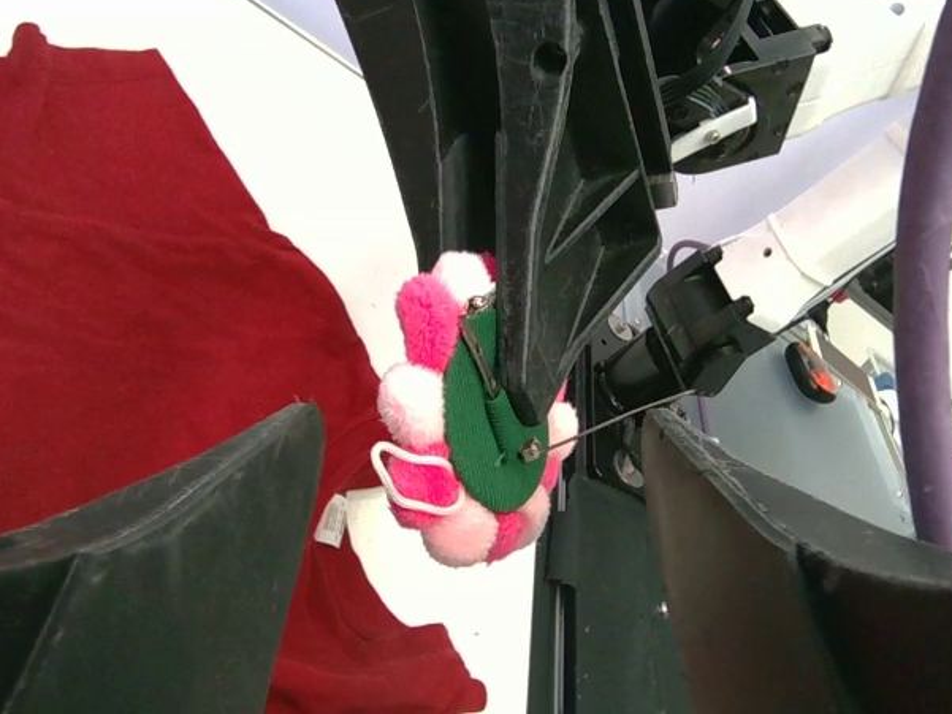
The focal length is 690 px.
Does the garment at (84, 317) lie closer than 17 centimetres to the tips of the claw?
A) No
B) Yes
A
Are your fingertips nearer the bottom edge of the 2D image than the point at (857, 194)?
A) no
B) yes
B
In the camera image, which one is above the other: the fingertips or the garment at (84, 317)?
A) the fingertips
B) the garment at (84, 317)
B
